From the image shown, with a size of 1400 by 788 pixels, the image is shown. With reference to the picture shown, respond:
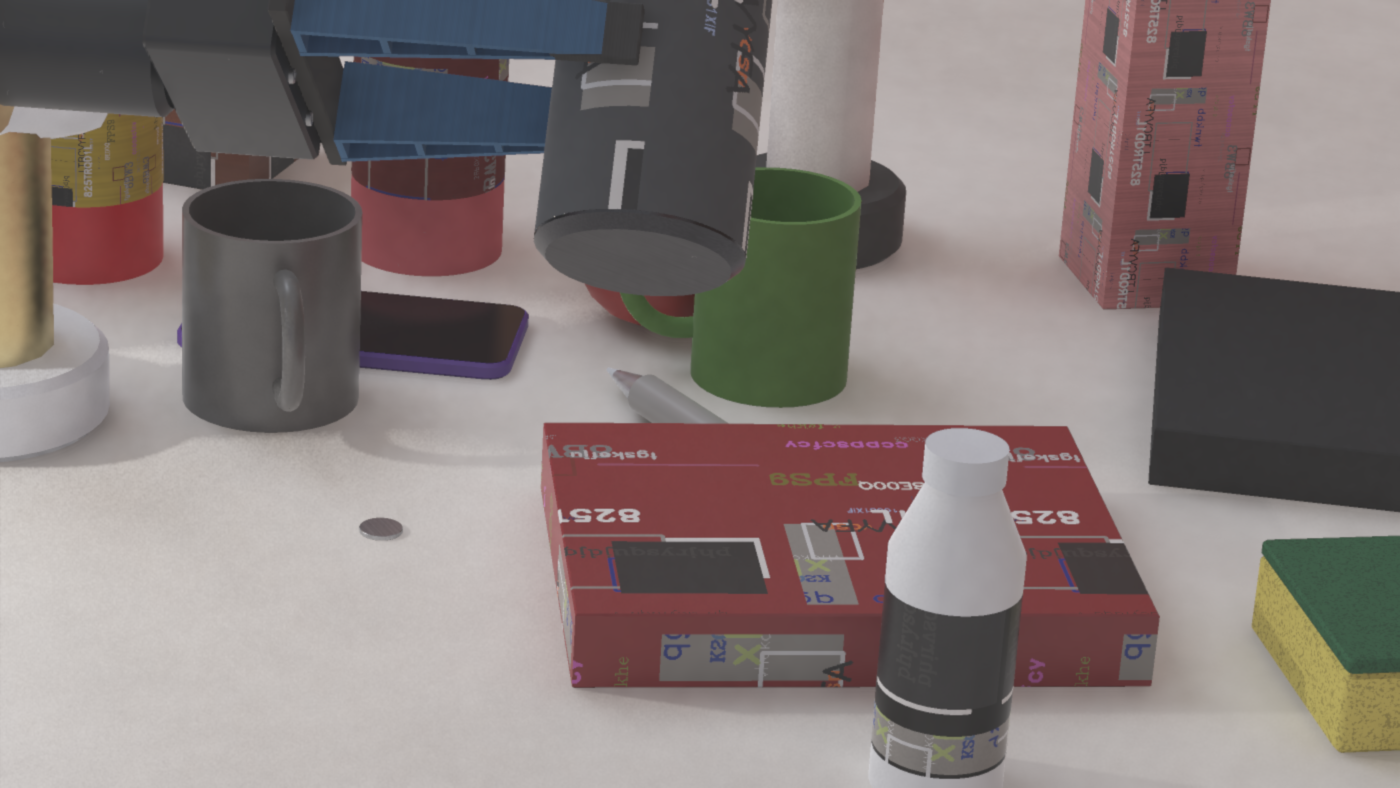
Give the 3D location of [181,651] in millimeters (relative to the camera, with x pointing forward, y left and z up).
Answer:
(1393, 202, -100)

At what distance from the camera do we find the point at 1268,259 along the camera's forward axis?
184.7 cm

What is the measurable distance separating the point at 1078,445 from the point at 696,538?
25.4 cm

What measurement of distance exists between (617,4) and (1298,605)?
45.6cm

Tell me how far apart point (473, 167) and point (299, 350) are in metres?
0.242

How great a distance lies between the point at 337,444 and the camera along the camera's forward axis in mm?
1576

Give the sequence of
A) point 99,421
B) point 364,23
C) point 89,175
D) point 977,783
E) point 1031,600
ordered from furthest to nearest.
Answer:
point 89,175 → point 99,421 → point 1031,600 → point 977,783 → point 364,23

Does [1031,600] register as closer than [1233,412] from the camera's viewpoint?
Yes

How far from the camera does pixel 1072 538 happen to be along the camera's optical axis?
4.779 ft

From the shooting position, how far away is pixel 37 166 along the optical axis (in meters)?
1.523

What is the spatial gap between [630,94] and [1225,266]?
741 mm

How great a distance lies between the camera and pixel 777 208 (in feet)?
5.495

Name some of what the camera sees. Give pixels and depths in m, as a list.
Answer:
- bottle [950,623]: 1.280 m

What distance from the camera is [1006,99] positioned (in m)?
2.057

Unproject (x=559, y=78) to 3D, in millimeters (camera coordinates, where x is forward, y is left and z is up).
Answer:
(1113, 44, 98)

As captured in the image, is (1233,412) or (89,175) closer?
(1233,412)

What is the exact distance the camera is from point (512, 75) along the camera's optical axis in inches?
80.56

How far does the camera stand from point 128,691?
1362mm
